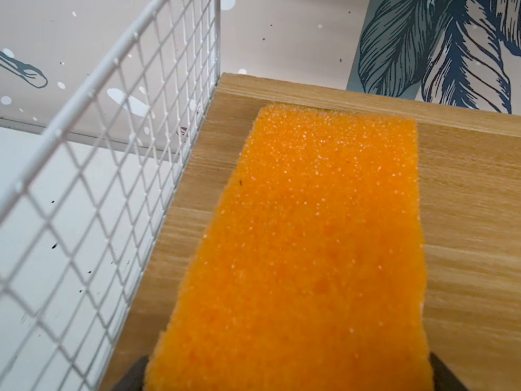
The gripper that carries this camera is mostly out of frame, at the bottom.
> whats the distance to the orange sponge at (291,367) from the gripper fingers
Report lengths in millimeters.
13 mm away.
